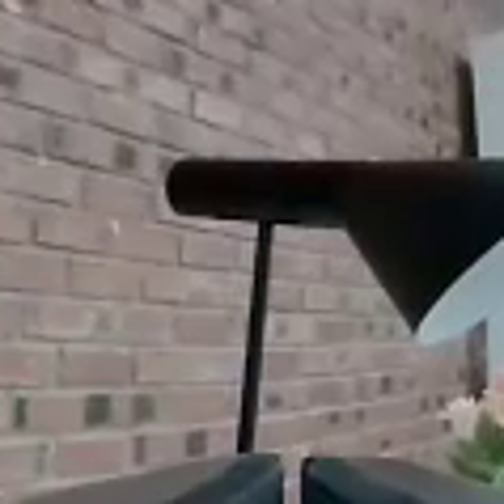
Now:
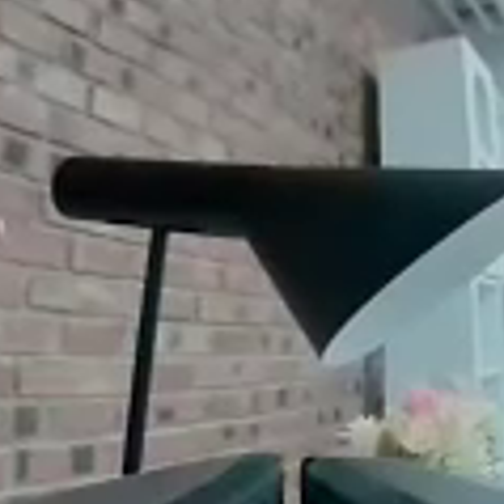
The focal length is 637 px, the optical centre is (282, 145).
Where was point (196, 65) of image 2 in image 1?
[292, 64]
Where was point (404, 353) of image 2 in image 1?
[503, 337]
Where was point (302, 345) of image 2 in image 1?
[404, 331]
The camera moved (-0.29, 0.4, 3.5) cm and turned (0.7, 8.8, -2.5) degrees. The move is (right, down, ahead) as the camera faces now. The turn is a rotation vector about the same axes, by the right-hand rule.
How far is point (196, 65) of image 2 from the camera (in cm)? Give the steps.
In image 1: (292, 64)
Lens distortion: small
With the camera's turn undone = (292, 64) rotated by (-0.7, -8.8, 2.5) degrees = (197, 70)
Parallax in y = 70 - 65 = 5 px, too small to triangulate
Depth by eye ≈ 120.1 cm
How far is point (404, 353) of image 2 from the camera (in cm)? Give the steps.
In image 1: (503, 337)
Lens distortion: too large to triangulate
Depth by eye ≈ 156.2 cm
